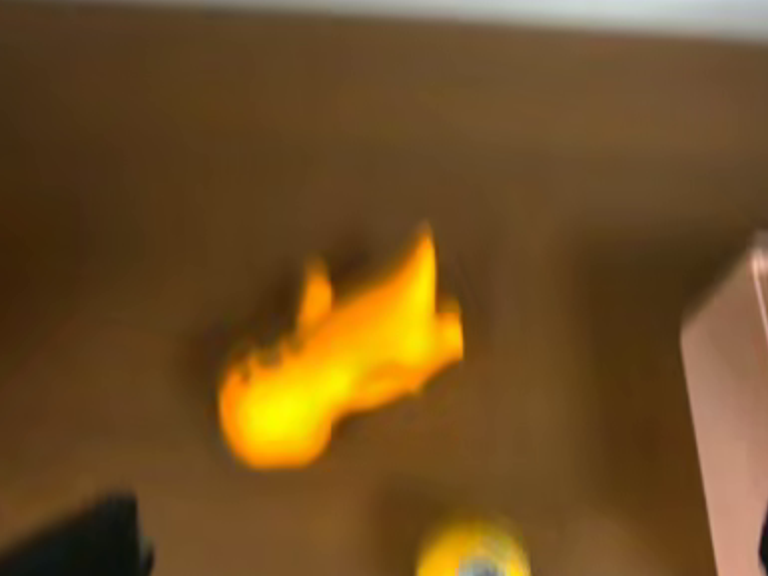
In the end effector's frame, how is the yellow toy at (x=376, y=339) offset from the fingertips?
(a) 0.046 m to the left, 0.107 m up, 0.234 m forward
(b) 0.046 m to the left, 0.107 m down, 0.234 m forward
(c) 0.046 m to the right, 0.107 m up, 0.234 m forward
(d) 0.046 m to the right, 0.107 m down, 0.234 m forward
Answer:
(b) 0.046 m to the left, 0.107 m down, 0.234 m forward
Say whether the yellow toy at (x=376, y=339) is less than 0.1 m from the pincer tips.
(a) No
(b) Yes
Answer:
(a) No
